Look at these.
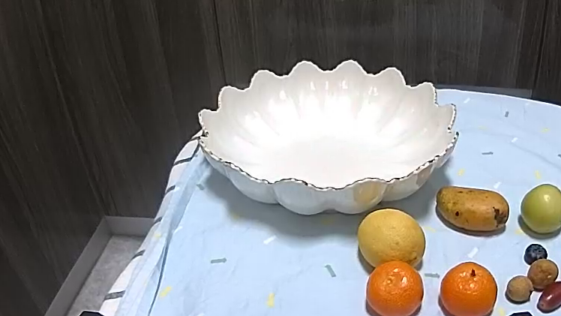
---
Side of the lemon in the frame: right.
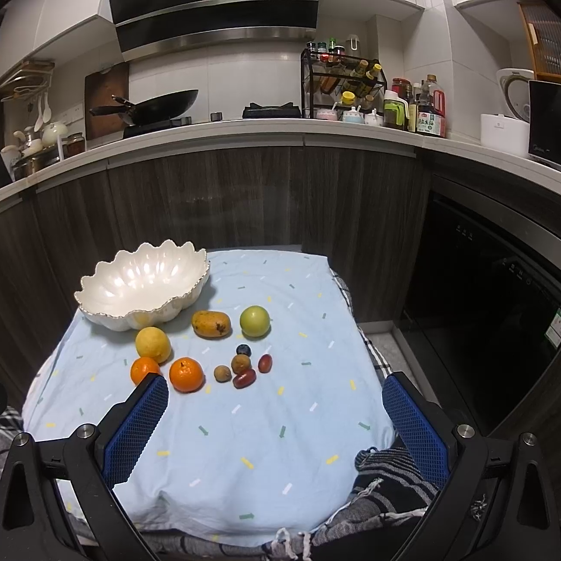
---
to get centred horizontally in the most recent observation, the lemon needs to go right.
